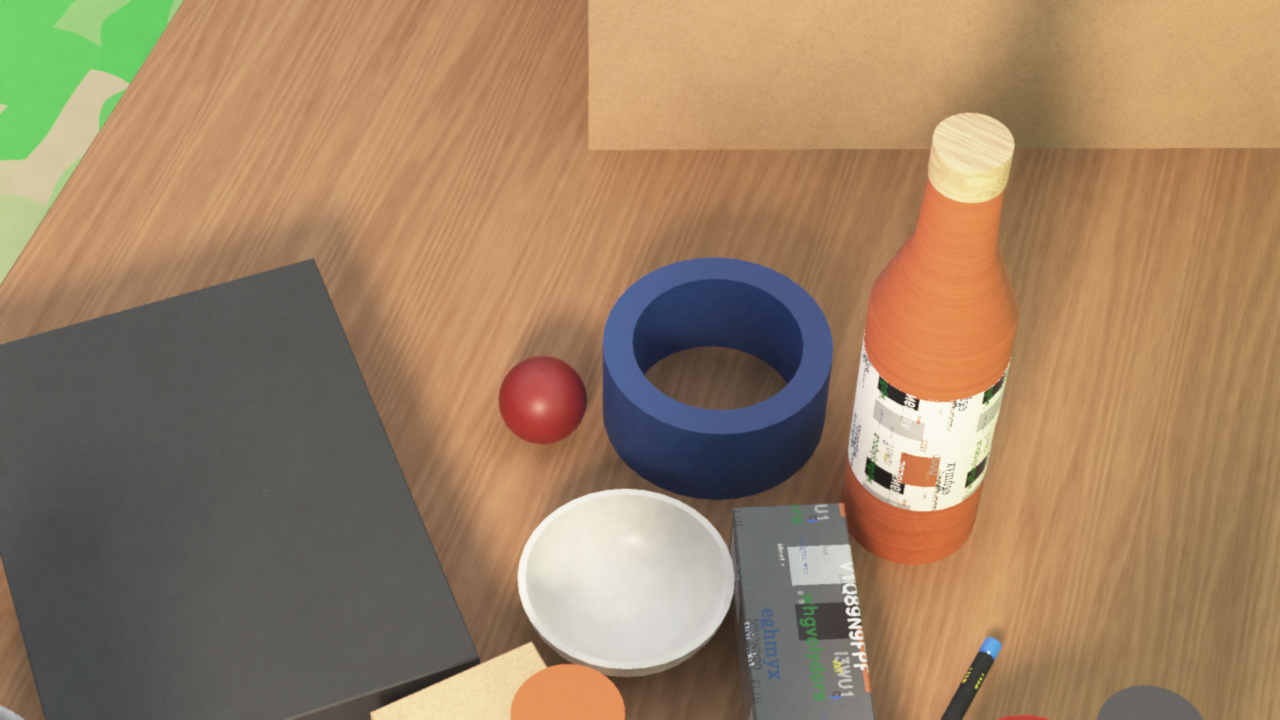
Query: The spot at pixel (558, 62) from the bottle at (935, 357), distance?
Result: ~0.377 m
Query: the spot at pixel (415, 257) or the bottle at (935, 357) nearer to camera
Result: the bottle at (935, 357)
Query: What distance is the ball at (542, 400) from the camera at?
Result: ~1.029 m
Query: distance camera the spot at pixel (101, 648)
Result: ~0.932 m
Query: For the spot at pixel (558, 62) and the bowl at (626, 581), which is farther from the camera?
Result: the spot at pixel (558, 62)
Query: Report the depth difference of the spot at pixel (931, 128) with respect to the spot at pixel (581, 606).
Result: ~0.173 m
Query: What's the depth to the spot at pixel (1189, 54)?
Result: ~1.135 m
